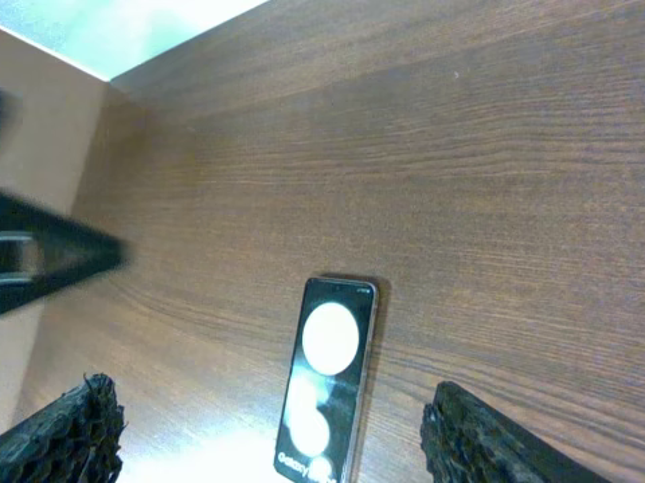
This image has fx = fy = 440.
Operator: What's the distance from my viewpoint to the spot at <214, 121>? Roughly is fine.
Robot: 22 inches
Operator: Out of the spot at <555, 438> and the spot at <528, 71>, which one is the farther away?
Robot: The spot at <528, 71>
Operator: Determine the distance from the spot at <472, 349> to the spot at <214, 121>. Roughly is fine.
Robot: 17 inches
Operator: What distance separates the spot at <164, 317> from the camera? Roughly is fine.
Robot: 20 inches
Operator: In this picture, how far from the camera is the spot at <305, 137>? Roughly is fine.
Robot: 17 inches
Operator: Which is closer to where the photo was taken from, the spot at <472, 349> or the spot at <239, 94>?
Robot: The spot at <472, 349>
